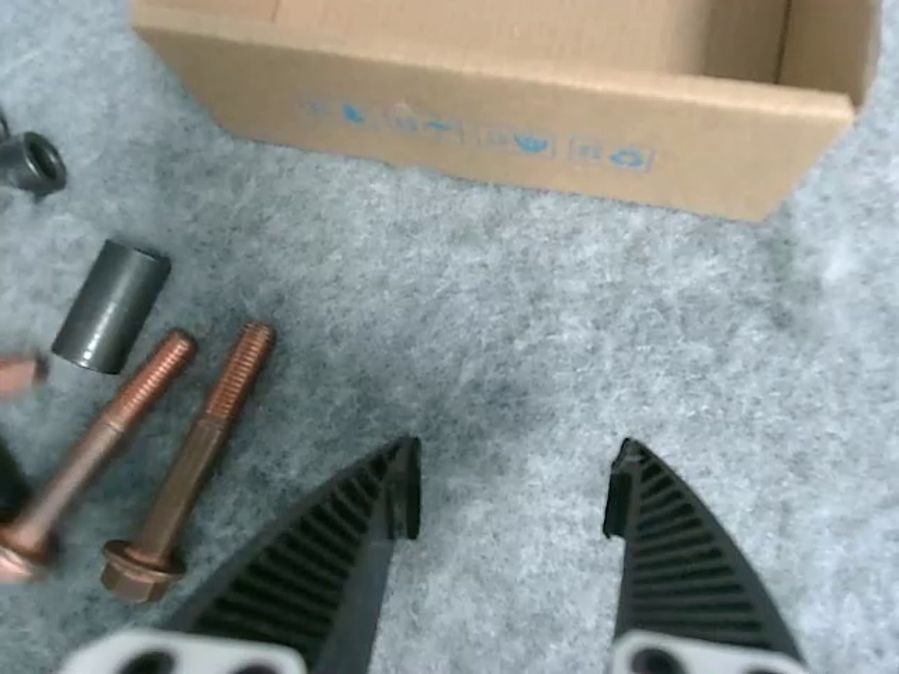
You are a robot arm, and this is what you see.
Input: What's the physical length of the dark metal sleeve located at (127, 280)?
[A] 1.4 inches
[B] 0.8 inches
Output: [A]
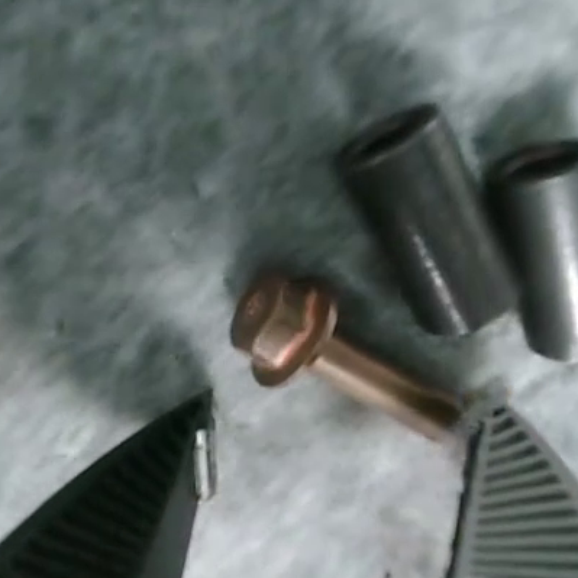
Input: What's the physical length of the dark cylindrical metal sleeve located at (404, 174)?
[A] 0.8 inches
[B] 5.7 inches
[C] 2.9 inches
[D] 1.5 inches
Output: [D]
